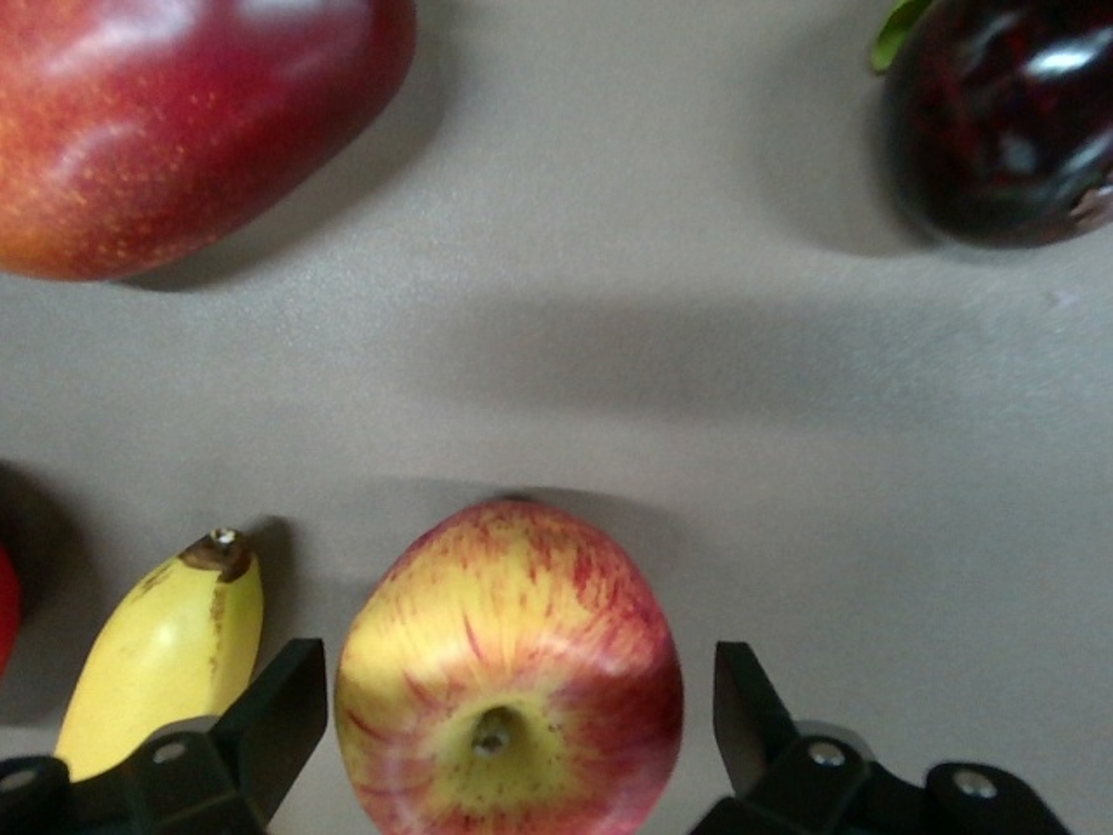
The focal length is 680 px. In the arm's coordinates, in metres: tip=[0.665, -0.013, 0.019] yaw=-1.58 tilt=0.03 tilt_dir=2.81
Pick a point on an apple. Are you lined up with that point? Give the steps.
Apple: at (506, 677)
Spot straight below the gripper: (519, 679)
Gap right in the image ≈ 0.001 m
Gap up in the image ≈ 0.024 m
Image right, in the arm's axes = (cos(yaw), sin(yaw)) = (cos(-1.58), sin(-1.58)) = (-0.009, -1.000)
Image up, in the arm's axes = (-sin(yaw), cos(yaw)) = (1.000, -0.009)
Move = gap right × image right + gap up × image up = 0.001 × (-0.009, -1.000) + 0.024 × (1.000, -0.009) = (0.024, -0.001) m
New position = tip + move = (0.665, -0.013) + (0.024, -0.001) = (0.689, -0.014) m
Length of the move = √(0.024² + (-0.001)²) = 0.024 m
Lined up (within 0.02 m)? 0.024 ≥ 0.02, so no
